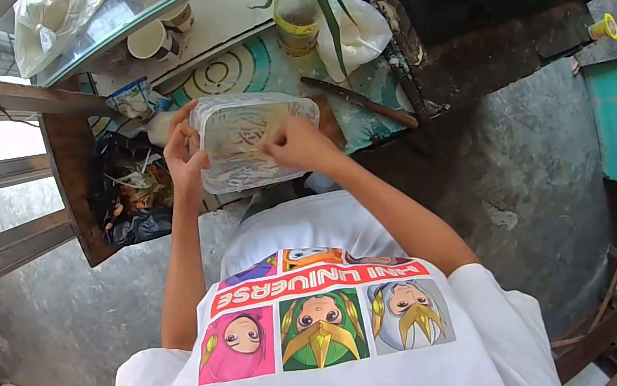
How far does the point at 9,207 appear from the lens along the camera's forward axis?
128.9 cm

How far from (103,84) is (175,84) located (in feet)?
0.512

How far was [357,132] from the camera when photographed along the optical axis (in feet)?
2.015

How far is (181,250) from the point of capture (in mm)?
415

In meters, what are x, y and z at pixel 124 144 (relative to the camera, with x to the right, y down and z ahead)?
(-0.331, -0.084, 0.513)

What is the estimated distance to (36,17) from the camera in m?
0.291

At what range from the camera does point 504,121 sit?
55.43 inches

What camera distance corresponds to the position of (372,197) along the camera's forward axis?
0.378 m

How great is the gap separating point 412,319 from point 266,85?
1.620 ft

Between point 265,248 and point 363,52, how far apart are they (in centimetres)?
35.1

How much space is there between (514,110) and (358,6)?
4.429ft

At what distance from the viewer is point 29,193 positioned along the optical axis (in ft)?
4.301

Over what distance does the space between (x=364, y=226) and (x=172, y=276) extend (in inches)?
10.97

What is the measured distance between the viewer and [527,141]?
1.435 metres

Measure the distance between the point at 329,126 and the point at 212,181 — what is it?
245mm

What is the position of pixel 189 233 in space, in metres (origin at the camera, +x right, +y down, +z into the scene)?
(-0.164, 0.059, 0.427)

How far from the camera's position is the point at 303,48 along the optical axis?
540 mm

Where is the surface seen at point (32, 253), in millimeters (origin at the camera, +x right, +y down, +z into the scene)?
(-394, 101, 337)
